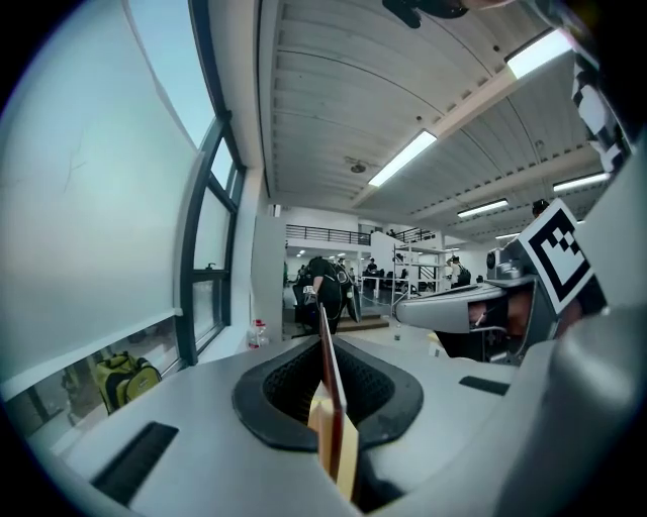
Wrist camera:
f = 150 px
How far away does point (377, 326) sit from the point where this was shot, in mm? ~2859 mm
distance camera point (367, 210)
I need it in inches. ~139.9 in
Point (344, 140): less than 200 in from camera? yep
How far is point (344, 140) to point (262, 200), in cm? ~149.2 cm
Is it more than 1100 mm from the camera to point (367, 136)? yep
